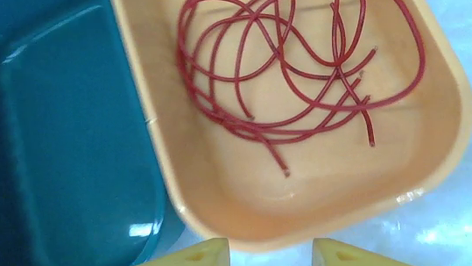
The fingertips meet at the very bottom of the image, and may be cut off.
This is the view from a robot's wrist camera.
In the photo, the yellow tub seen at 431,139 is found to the right of the gripper.
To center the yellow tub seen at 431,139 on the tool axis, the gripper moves 96 mm to the right and 24 mm down.
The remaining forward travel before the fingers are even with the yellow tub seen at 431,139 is 111 mm.
